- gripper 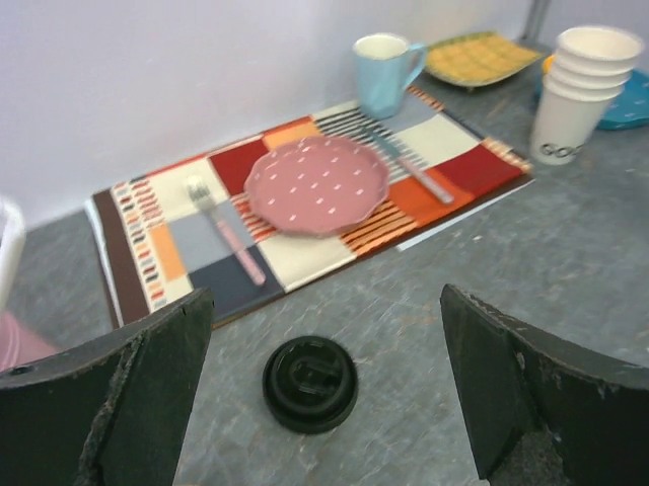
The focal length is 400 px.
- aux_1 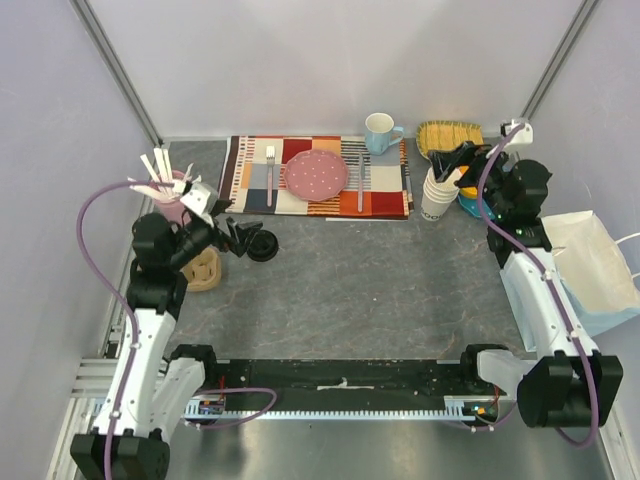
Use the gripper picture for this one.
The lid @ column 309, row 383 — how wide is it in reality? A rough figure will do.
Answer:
9 centimeters
